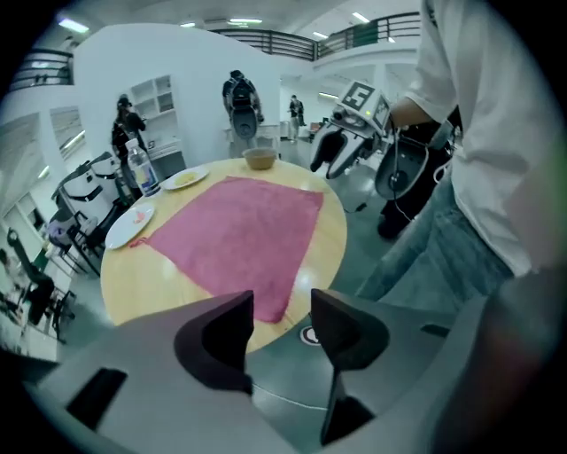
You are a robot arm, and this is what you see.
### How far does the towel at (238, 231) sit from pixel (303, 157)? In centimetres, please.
About 335.5 centimeters

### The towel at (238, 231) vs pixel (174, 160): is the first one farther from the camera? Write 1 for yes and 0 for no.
0

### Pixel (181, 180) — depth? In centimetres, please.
About 35.7 centimeters

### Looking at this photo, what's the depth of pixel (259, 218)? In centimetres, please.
About 24.1 centimeters

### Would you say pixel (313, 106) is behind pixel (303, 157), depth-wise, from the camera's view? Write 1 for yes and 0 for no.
1

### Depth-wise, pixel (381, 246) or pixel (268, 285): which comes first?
Pixel (268, 285)

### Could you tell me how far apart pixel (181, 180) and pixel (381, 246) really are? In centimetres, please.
About 165.1 centimeters

